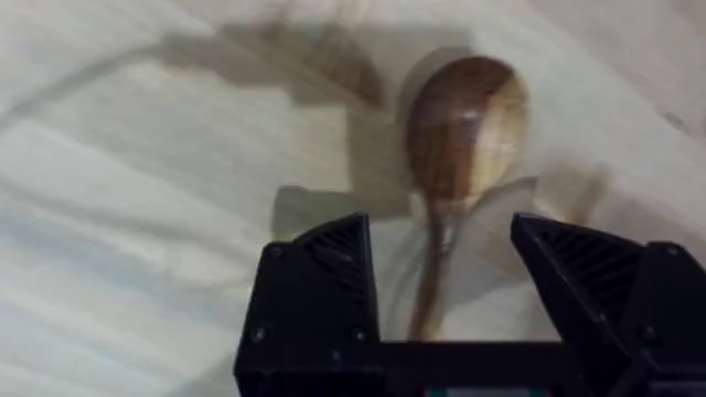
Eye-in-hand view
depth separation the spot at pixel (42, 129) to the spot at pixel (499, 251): 0.05 m.
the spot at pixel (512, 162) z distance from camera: 0.25 m.
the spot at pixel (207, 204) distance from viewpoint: 0.23 m.
